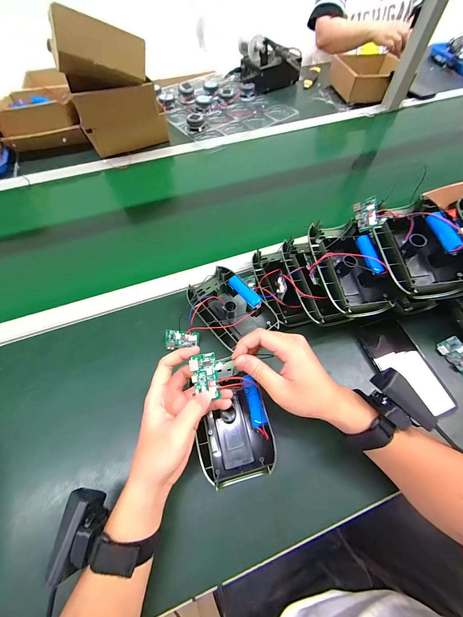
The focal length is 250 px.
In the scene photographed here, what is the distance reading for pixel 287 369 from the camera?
28.2 centimetres

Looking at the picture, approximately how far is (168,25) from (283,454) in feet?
8.383

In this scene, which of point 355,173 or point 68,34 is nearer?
point 68,34

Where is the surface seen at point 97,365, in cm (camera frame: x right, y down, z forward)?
(-21.7, 9.2, 41.3)

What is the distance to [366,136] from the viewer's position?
0.905 m

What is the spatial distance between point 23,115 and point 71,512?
881 mm

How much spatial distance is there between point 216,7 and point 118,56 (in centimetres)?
164.0

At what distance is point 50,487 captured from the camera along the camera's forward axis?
1.085 ft

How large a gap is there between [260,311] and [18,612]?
459mm

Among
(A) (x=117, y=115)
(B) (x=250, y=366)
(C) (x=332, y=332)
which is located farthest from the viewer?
(A) (x=117, y=115)

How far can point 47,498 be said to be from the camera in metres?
0.324

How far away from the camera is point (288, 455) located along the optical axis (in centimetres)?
35.1

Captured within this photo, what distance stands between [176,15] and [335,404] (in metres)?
2.496

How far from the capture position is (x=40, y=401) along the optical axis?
38.5 centimetres

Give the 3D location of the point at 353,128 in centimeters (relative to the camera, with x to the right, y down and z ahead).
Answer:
(43.1, -63.5, 89.9)

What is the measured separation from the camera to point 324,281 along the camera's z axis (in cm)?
36.9

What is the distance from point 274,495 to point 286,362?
19.4 cm

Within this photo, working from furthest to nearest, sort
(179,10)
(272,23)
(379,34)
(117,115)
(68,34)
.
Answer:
(179,10) → (272,23) → (379,34) → (117,115) → (68,34)

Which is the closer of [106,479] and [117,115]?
[106,479]

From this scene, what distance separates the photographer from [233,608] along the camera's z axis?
38.3 cm

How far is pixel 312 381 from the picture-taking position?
27.6cm

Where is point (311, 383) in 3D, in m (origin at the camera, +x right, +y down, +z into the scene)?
(0.087, 0.081, 0.276)

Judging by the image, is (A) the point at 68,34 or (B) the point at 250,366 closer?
(B) the point at 250,366
